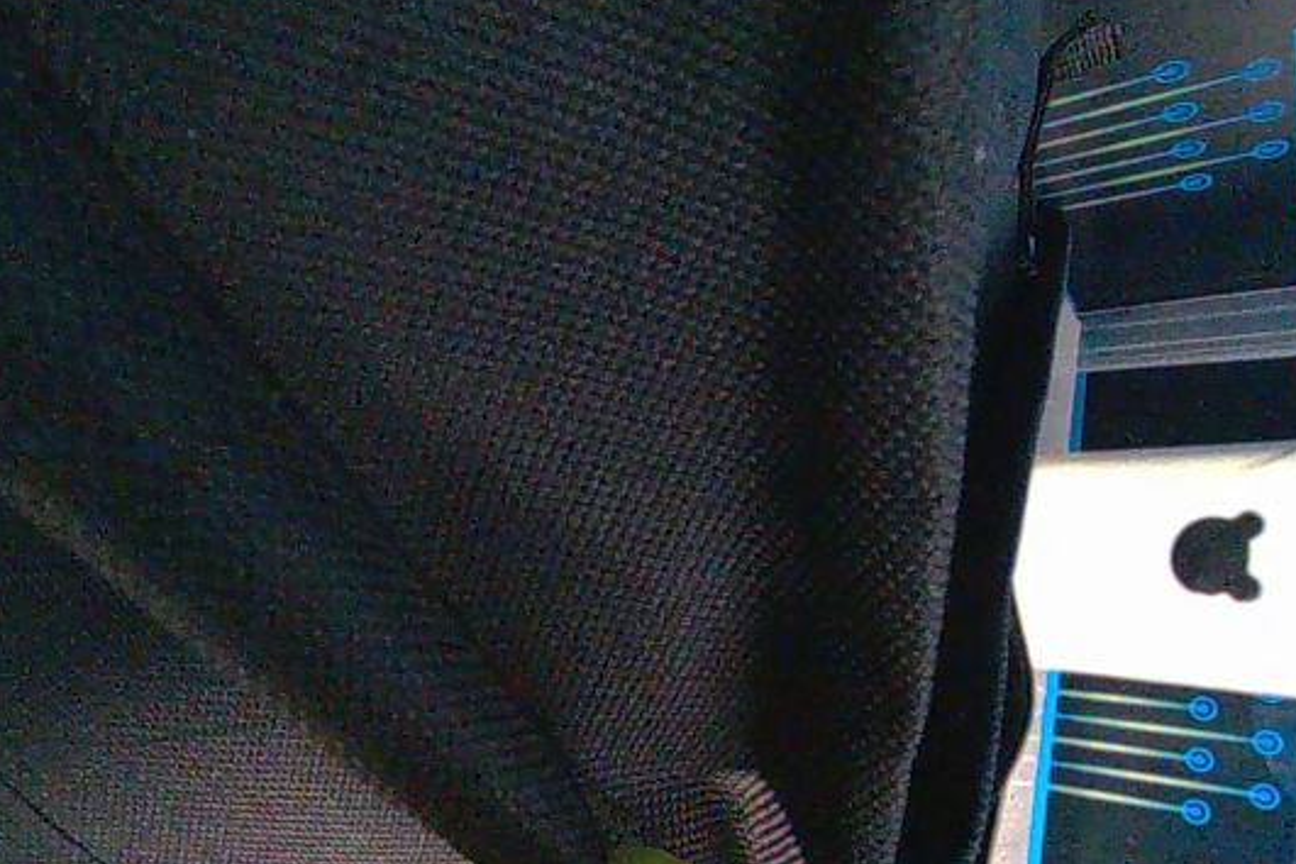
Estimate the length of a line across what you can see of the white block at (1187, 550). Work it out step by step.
Real span ~ 12.2 cm
Edges: (1187, 450), (1187, 684)
Apparent span = 684 - 450 = 234 px
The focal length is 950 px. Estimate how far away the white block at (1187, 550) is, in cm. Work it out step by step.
Distance = focal length * real span / apparent span = 950 * 12.2 / 234 = 49.5 cm
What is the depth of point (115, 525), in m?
0.067
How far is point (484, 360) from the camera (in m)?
0.083
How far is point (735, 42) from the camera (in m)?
0.075
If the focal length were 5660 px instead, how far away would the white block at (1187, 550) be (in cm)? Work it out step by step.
Distance = focal length * real span / apparent span = 5660 * 12.2 / 234 = 295.1 cm
